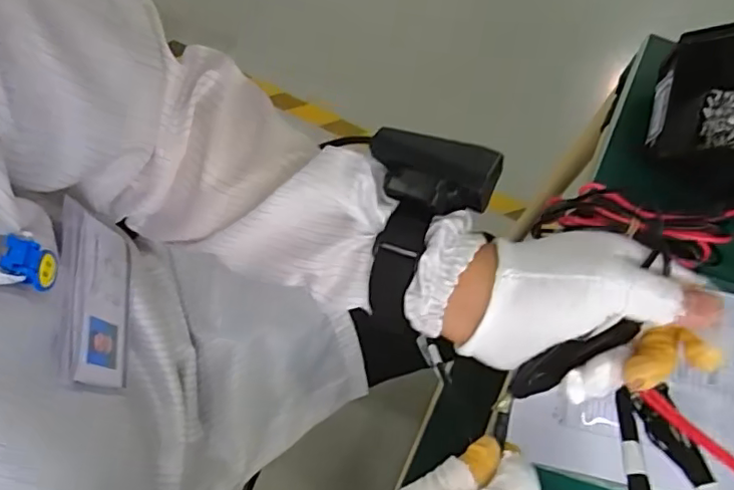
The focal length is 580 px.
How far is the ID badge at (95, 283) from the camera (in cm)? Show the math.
Endpoints: (88, 212), (88, 388)
Physical size ≈ 9.8 cm
Apparent size = 388 − 212 = 176 px
Distance from the camera = focal length × physical size ÷ apparent size = 580 × 9.8 ÷ 176 = 32.3 cm
